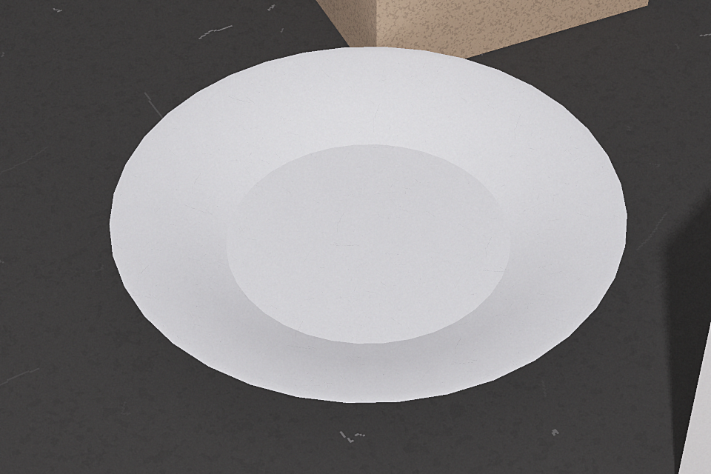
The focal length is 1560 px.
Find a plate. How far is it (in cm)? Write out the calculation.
Pixel: (368, 224)
Edge pixels: (110, 230), (626, 219)
Apparent size = sqrt((626 - 110)^2 + (230 - 219)^2) = 516 px
True size ≈ 16.5 cm
Depth = focal length * true size / apparent size = 1560 * 16.5 / 516 = 49.9 cm
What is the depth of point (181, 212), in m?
0.516
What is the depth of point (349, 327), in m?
0.488
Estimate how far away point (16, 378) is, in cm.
48.0
